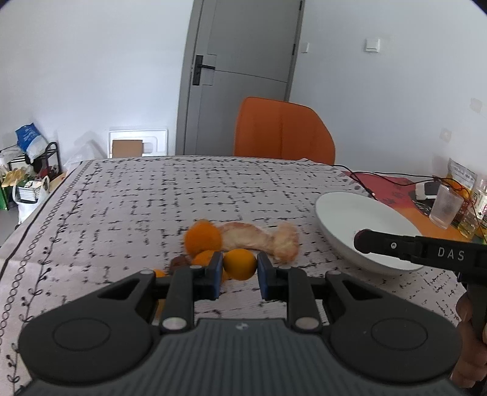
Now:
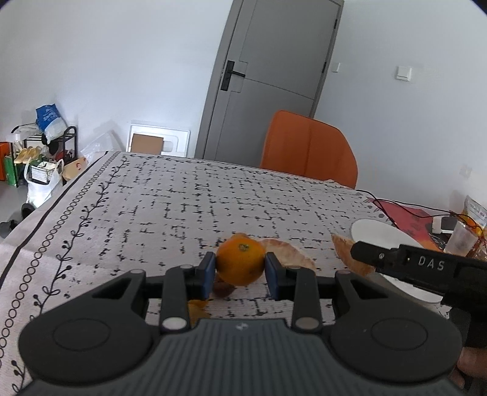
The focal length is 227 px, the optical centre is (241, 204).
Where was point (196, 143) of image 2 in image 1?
[175, 140]
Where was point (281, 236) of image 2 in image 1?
[244, 218]
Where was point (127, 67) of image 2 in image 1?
[99, 76]
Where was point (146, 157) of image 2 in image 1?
[117, 161]
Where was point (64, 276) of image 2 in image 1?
[45, 277]
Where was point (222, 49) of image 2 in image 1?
[189, 45]
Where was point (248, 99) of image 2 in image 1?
[221, 91]
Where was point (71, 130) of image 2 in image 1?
[53, 146]
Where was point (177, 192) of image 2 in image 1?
[144, 190]
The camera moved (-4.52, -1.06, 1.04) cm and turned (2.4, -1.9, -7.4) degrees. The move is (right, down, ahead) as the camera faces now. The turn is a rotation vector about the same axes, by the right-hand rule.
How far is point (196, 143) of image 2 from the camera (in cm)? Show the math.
In image 1: (175, 140)
Lens distortion: small
Corrected for the turn = (175, 140) rotated by (-2.4, 1.9, 7.4) degrees = (192, 143)
Shift in x = 192 − 196 = -4 px, too small to triangulate
Depth ≈ 166.4 cm
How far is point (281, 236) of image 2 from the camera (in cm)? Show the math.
In image 1: (244, 218)
Lens distortion: small
Corrected for the turn = (244, 218) rotated by (-2.4, 1.9, 7.4) degrees = (249, 228)
Shift in x = 249 − 281 = -32 px
Pixels from centre = 249 − 241 = 8 px
Depth = (focal length × move right − pixels from centre × move ahead) ÷ shift = (227 × (-4.52) − 8 × 1.04) ÷ (-32) = (-1026.04 − 8.32) ÷ (-32) = -1034.36 ÷ (-32) = 32.3 cm
